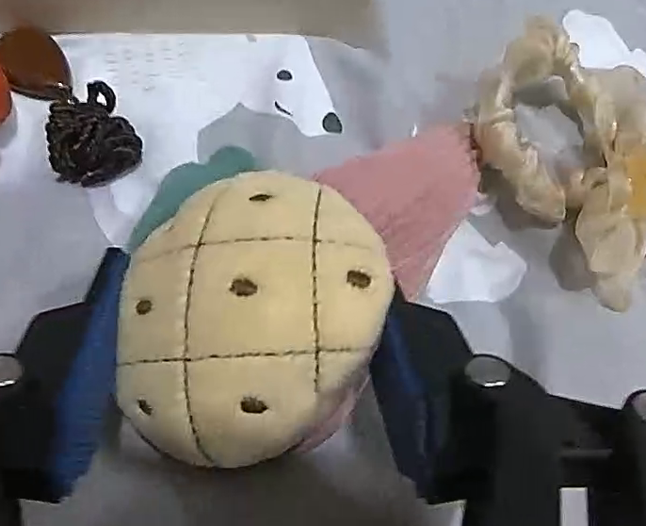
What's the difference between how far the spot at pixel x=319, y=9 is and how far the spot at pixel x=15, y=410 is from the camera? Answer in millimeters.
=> 103 mm
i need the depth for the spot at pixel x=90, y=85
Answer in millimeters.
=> 150 mm
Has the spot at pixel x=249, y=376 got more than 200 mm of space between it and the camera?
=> no
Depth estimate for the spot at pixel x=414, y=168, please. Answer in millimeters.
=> 152 mm
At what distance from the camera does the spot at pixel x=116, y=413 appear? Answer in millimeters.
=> 118 mm
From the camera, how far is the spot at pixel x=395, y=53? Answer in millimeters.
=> 187 mm
